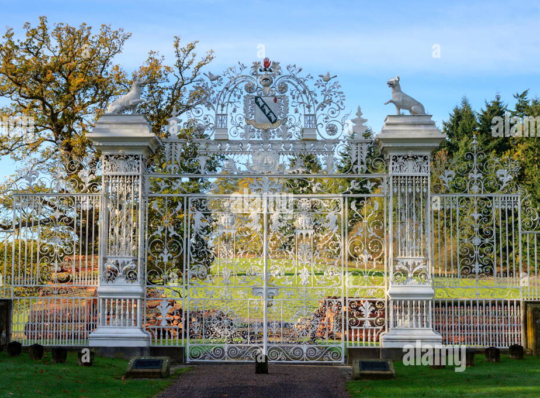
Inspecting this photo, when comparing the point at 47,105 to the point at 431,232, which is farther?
the point at 47,105

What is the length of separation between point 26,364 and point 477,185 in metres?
8.02

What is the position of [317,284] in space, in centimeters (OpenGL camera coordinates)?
(81, -147, -1227)

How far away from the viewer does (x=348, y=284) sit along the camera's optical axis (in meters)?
12.3

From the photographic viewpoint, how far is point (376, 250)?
12323 mm

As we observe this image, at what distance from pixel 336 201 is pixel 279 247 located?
1270 mm

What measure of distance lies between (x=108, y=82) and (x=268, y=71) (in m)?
7.04

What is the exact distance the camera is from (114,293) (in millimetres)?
12021

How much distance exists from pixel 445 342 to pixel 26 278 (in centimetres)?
747

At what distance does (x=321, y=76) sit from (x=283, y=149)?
139cm

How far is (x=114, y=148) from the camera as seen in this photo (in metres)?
12.4

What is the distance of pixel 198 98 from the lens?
1270cm

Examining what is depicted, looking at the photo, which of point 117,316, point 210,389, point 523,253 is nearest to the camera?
point 210,389

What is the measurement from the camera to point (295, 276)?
12.3 metres

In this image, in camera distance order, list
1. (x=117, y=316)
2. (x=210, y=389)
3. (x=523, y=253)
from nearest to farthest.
(x=210, y=389) → (x=117, y=316) → (x=523, y=253)

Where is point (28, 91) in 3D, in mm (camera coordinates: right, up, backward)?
(-6016, 2681, -17977)

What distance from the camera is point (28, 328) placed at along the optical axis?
1250 centimetres

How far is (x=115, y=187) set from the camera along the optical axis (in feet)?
40.6

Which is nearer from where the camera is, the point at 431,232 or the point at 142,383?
the point at 142,383

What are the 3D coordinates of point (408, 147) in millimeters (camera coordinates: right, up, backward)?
(2352, 864, -12274)

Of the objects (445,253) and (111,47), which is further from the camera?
(111,47)

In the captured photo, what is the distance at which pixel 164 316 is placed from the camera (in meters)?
12.3

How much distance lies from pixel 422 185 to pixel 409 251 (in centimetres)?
115
